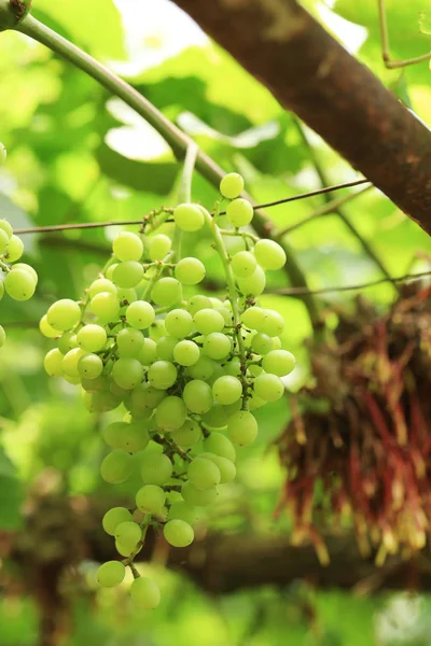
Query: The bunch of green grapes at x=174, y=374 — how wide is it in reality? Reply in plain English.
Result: Looks like 12.6 cm.
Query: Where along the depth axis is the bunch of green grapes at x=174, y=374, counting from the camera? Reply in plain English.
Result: That's 56.4 cm.
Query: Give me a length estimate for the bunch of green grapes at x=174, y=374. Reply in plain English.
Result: Around 23.0 cm, longest side.
